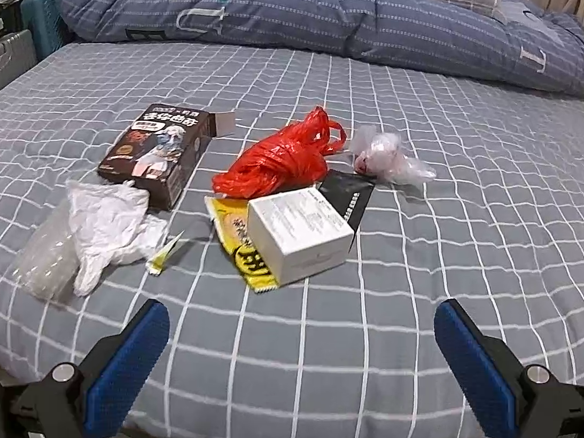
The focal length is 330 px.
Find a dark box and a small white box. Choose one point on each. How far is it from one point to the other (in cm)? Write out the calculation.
Dark box: pixel (158, 153), depth ≈ 33.1 cm
Small white box: pixel (297, 233), depth ≈ 26.6 cm
Difference across the image ≈ 17.4 cm
Depth difference = 33.1 − 26.6 = 6.5 cm
Distance = √(difference across the image² + depth difference²) = √(17.4² + 6.5²) = 18.6 cm
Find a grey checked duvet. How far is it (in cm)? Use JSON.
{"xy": [568, 252], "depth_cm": 33.4}
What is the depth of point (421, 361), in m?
0.23
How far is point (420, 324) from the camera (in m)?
0.26
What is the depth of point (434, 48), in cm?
73.7
